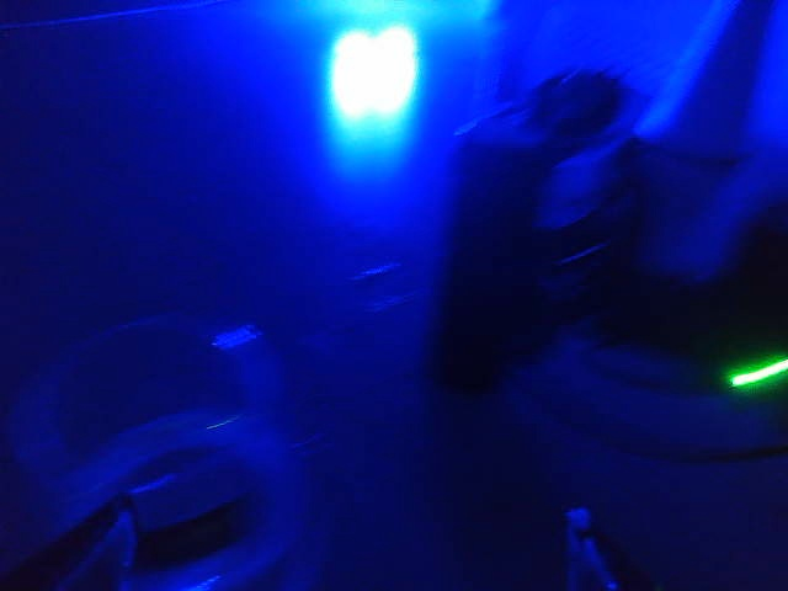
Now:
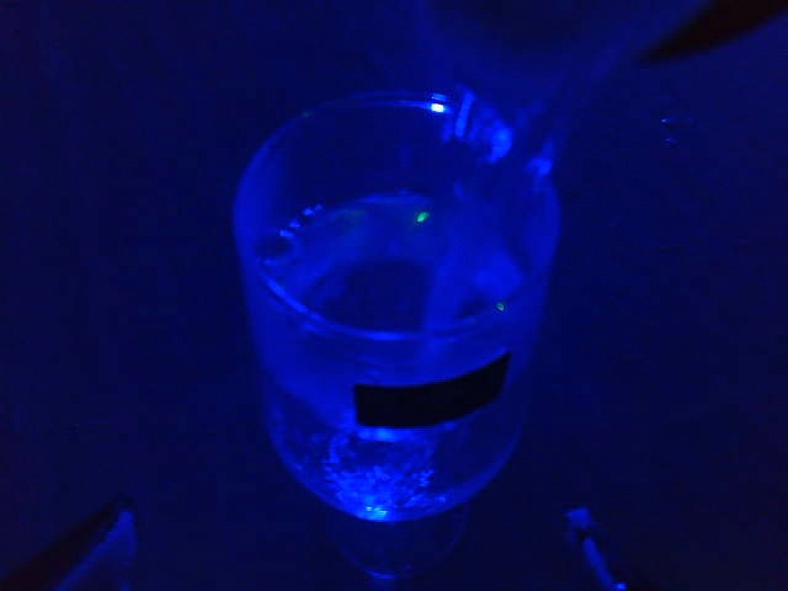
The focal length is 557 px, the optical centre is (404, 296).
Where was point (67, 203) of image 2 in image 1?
out of view
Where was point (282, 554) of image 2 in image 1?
out of view
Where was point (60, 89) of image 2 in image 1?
out of view
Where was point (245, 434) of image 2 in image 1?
out of view
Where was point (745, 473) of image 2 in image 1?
out of view
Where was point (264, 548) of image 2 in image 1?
out of view
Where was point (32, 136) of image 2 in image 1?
out of view
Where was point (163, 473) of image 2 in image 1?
out of view
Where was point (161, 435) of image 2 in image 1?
out of view
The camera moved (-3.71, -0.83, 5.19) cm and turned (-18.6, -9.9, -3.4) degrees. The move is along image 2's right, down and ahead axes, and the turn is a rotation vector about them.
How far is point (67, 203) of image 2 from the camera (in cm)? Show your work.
Match in image 1: out of view, so can't triangulate
Depth by eye ≈ 39.5 cm
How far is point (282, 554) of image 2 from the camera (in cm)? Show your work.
Match in image 1: out of view, so can't triangulate
Depth by eye ≈ 27.3 cm
